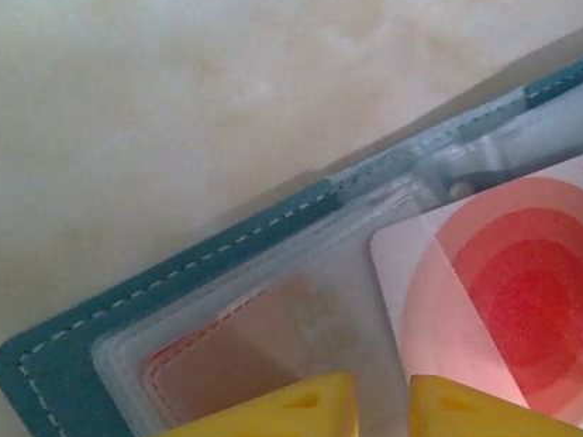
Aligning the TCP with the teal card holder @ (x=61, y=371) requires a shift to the left.
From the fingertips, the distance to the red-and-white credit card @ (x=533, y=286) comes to 36mm.
